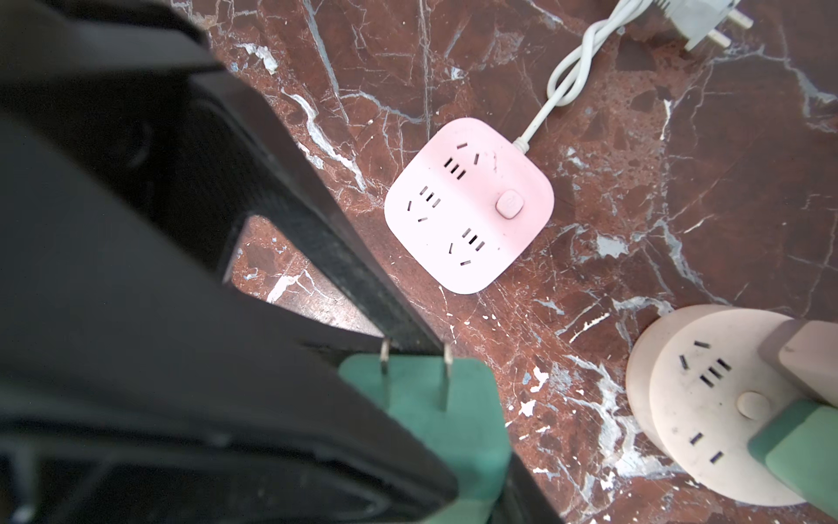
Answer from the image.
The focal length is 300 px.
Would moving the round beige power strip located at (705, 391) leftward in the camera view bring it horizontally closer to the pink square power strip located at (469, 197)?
yes

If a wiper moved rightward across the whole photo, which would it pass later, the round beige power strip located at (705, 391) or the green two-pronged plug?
the round beige power strip

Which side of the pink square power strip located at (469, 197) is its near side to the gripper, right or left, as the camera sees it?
left

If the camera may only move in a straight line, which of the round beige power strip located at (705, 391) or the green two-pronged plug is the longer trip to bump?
the round beige power strip

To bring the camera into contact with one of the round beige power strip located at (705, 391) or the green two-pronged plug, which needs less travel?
the green two-pronged plug

